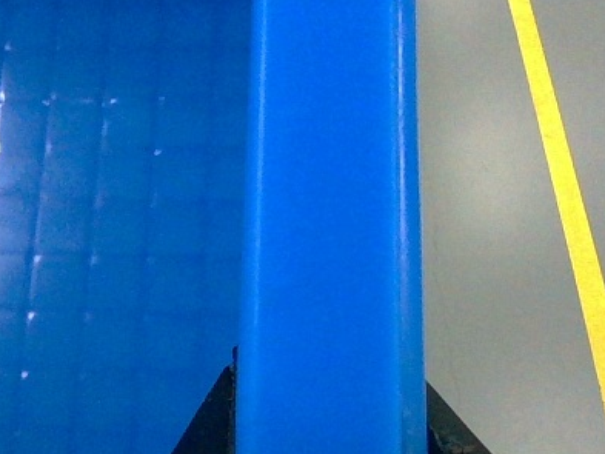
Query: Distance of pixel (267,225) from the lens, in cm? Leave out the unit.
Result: 6.6
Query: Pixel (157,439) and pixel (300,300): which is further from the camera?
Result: pixel (157,439)
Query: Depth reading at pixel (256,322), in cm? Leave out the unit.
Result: 6.4
